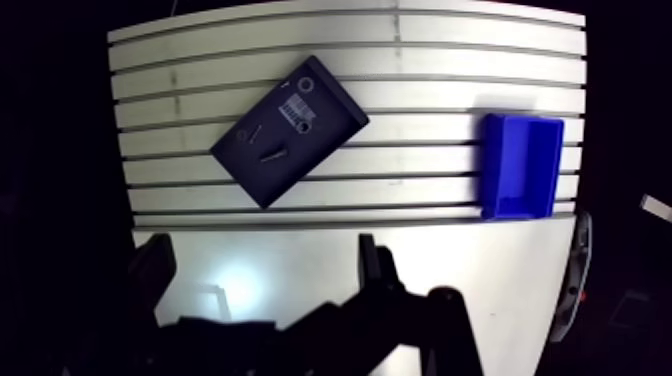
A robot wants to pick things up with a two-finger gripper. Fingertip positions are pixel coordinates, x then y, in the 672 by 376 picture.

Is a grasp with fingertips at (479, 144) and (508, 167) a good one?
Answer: Yes

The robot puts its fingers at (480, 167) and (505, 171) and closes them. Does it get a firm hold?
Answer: Yes

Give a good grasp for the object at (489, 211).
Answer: [[479, 159], [507, 163]]

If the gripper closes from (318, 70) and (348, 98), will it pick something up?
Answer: No

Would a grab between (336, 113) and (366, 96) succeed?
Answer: Yes

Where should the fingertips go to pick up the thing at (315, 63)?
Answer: [[316, 146], [331, 165]]

